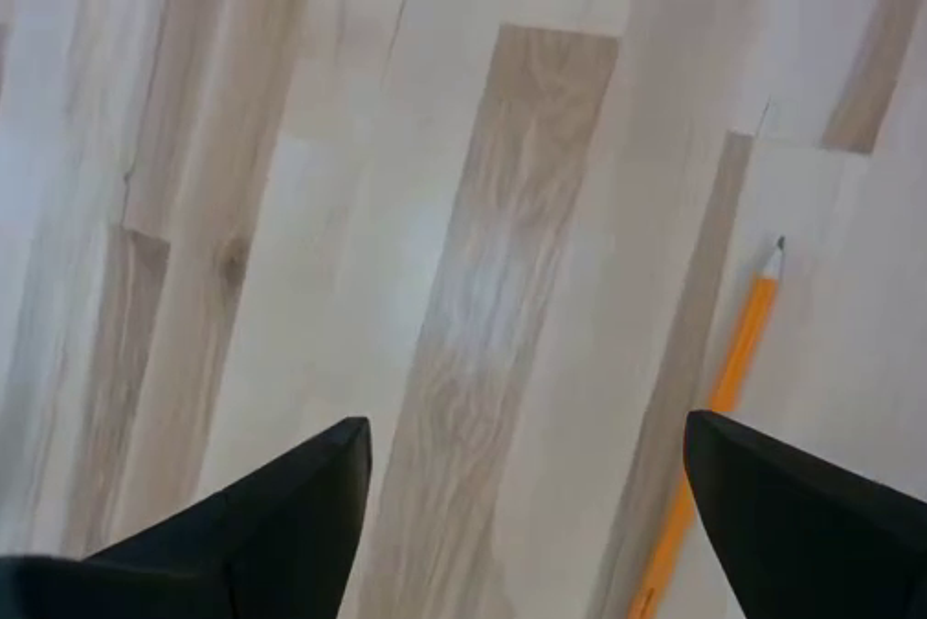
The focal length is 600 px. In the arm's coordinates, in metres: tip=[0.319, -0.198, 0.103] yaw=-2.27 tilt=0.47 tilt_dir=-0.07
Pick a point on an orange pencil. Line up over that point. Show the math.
Orange pencil: pixel (659, 568)
Spot straight below the gripper: (585, 397)
Error right in the image ≈ 0.025 m
Error up in the image ≈ -0.059 m
Image right, in the arm's axes = (cos(yaw), sin(yaw)) = (cos(-2.27), sin(-2.27)) = (-0.644, -0.765)
Image up, in the arm's axes = (-sin(yaw), cos(yaw)) = (0.765, -0.644)
Move = error right × image right + error up × image up = 0.025 × (-0.644, -0.765) + (-0.059) × (0.765, -0.644) = (-0.061, 0.019) m
Target = tip + move = (0.319, -0.198) + (-0.061, 0.019) = (0.258, -0.179) m
Distance to move = √((-0.061)² + 0.019²) = 0.064 m
Lined up already (within 0.02 m)? 0.064 ≥ 0.02, so no
